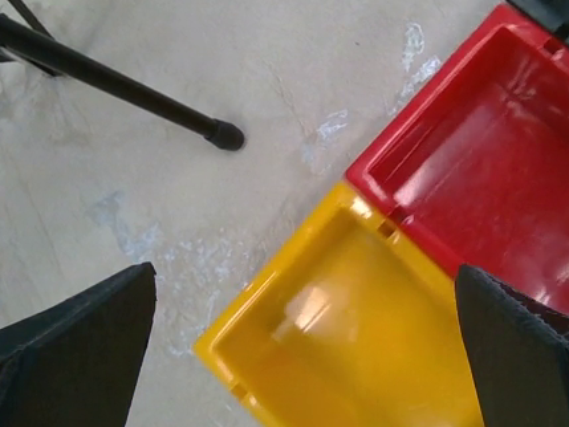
### please estimate depth for point 114,68
[cm]
about 39.1cm

### Point 15,92 — depth (cm)?
about 41.3cm

### What's the depth to point 528,357 (cm)?
about 9.3cm

### Say the depth of point 386,409. [cm]
about 32.9cm

### Estimate the distance between the camera and point 212,215. [cm]
about 36.4cm

### Does the gap between the lens and point 135,231 exceed 20cm?
yes

### how far away is point 114,68 from point 210,28
[cm]
about 7.9cm

### Estimate the camera's range to point 210,28. [cm]
about 37.2cm

